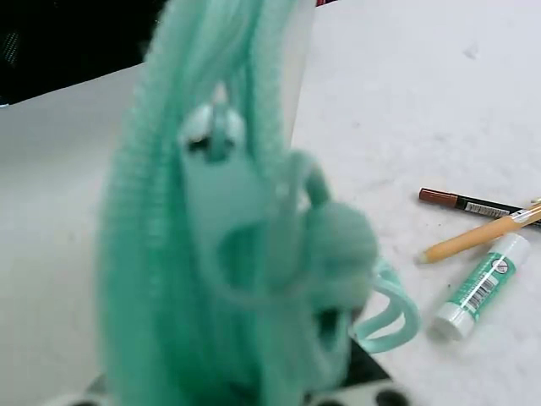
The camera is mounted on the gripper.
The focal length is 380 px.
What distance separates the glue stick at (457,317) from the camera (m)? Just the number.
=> 0.220
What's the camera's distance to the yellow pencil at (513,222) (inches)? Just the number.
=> 9.8
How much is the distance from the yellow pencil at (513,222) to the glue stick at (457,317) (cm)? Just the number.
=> 7.8
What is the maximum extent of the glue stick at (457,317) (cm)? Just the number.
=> 8.0
